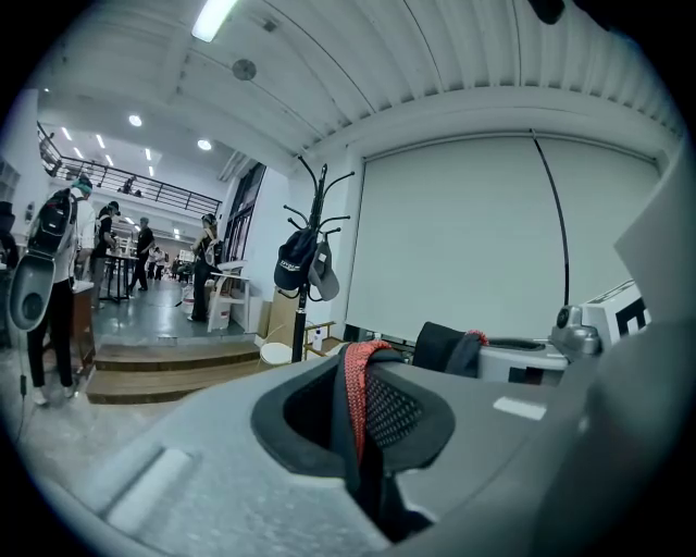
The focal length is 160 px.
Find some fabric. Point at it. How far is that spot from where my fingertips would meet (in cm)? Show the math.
Where the fingertips would meet: pixel (358, 351), depth: about 11.0 cm
Fabric: pixel (322, 258), depth: about 72.2 cm
Ahead = object depth - fingertip depth = 72.2 - 11.0 = 61.2 cm
Right of the fingertips: about -12.0 cm
Down from the fingertips: about -13.1 cm
Total distance = sqrt(ahead^2 + right^2 + down^2) = sqrt(61.2^2 + (-12.0)^2 + (-13.1)^2) = 63.7 cm
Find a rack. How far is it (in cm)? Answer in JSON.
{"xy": [312, 223], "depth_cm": 73.5}
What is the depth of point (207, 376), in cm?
106.8
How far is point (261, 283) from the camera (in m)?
2.25
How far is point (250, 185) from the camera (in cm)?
432.7
